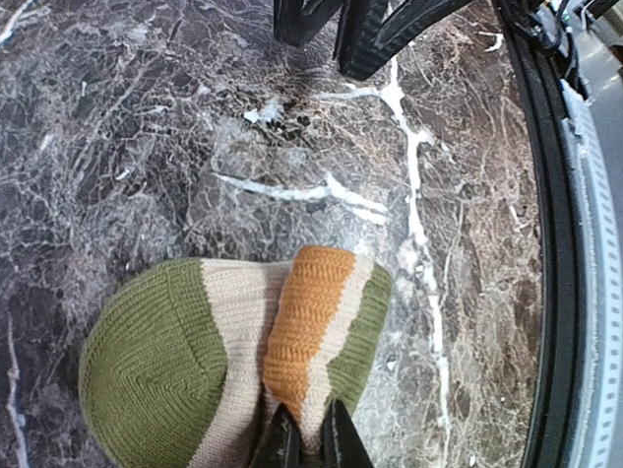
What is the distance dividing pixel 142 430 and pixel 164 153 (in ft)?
0.32

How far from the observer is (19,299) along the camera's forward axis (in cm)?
8.7

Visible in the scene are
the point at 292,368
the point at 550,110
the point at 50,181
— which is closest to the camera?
the point at 292,368

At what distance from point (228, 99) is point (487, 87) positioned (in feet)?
0.58

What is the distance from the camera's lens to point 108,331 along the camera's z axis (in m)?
0.08

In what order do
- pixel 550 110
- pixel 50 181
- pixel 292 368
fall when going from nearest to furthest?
1. pixel 292 368
2. pixel 50 181
3. pixel 550 110

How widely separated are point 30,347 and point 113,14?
0.523ft

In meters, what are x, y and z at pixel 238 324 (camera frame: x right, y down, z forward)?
(-0.021, 0.026, 0.094)

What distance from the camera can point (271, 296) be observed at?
0.10m

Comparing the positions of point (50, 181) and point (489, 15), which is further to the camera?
point (489, 15)

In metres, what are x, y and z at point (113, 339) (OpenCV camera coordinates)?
(-0.054, 0.029, 0.078)

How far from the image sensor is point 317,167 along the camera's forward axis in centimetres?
13.7

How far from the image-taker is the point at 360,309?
9.1cm

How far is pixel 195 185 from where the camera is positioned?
0.391ft

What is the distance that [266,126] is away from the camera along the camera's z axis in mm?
135

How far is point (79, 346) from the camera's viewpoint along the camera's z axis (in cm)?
9.1

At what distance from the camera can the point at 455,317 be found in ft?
0.45

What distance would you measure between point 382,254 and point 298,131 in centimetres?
6.2

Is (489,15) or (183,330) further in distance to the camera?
(489,15)

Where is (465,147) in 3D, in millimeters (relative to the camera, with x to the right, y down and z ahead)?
(85, -48, 170)

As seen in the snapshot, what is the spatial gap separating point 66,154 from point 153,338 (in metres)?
0.08

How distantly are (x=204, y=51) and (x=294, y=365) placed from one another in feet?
0.45

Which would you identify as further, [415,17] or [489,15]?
[489,15]
